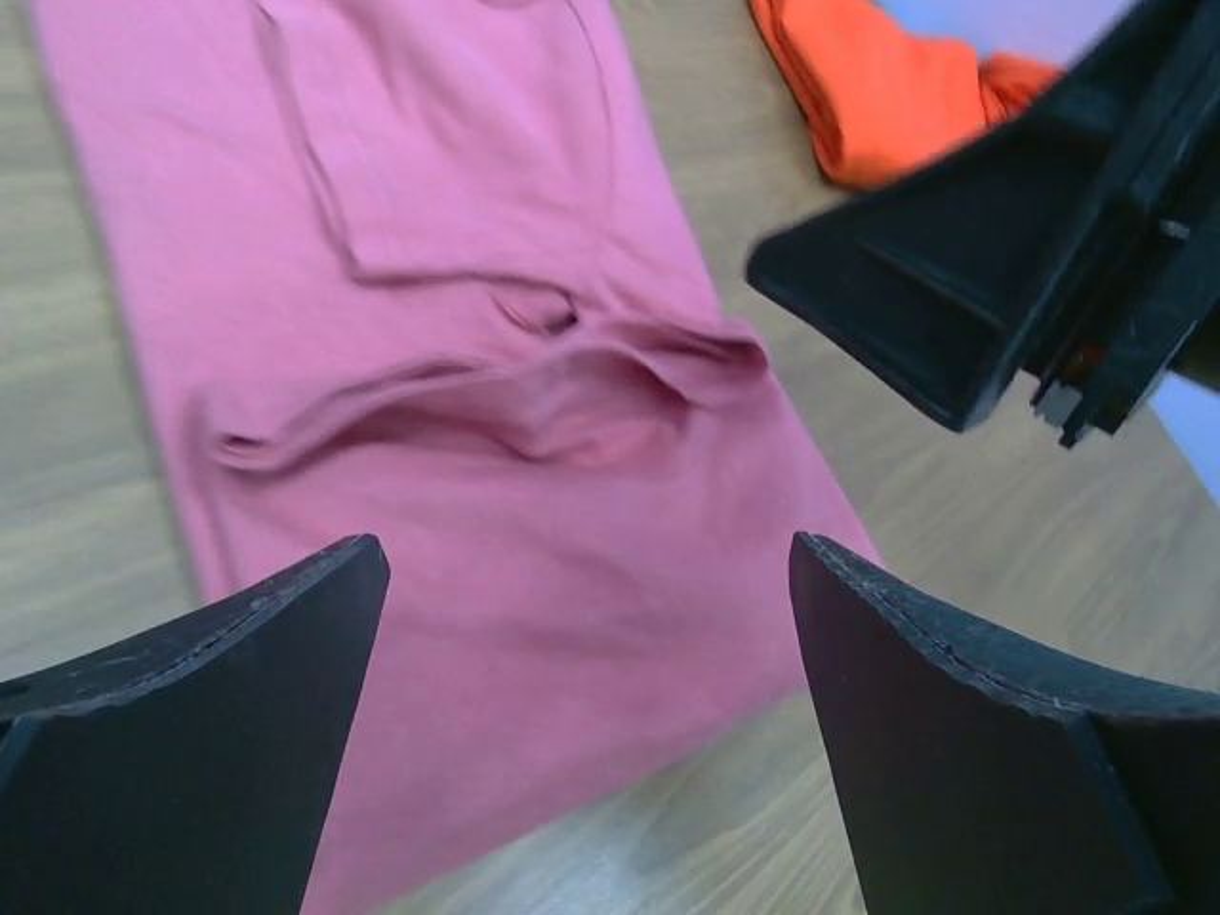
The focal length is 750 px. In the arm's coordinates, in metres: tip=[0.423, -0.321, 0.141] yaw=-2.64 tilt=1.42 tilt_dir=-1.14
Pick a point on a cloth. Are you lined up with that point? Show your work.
Cloth: at (416, 294)
Going straight down, the gripper lands at: (439, 679)
Offset right in the picture: about -0.028 m
Offset up in the picture: about 0.146 m
Picture right, in the arm's axes = (cos(yaw), sin(yaw)) = (cos(-2.64), sin(-2.64)) = (-0.877, -0.481)
Picture up, in the arm's axes = (-sin(yaw), cos(yaw)) = (0.481, -0.877)
Move = offset right * picture right + offset up * picture up = -0.028 * (-0.877, -0.481) + 0.146 * (0.481, -0.877) = (0.095, -0.115) m
Target = tip + move = (0.423, -0.321) + (0.095, -0.115) = (0.518, -0.436) m
Length of the move = sqrt(0.095^2 + (-0.115)^2) = 0.149 m
Lined up (within 0.02 m)? 0.149 >= 0.02, so no
